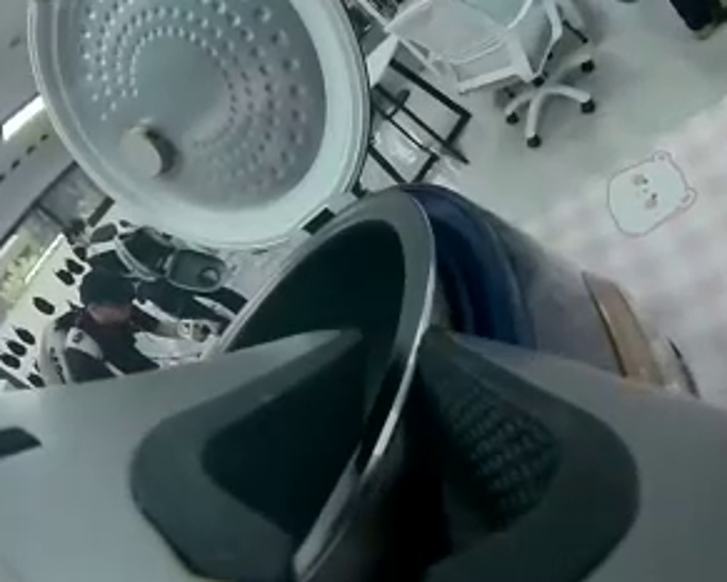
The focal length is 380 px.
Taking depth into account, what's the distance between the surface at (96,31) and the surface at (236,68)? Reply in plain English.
Around 11.4 centimetres.
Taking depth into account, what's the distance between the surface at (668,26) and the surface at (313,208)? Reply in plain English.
Around 190.1 centimetres.
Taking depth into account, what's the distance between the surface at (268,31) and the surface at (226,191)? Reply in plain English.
Around 13.7 centimetres.
